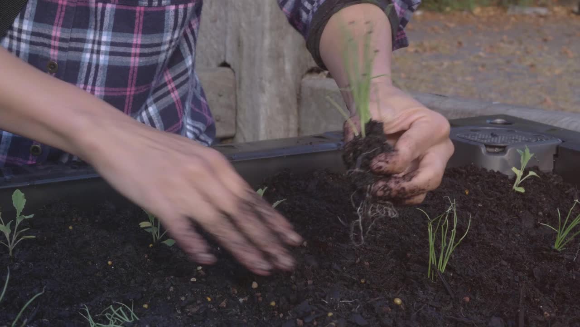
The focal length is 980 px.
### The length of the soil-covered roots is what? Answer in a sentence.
Measured along its longest side, the soil-covered roots is about 9.1 cm.

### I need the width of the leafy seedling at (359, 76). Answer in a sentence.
Measured across, the leafy seedling at (359, 76) comes to 2.9 cm.

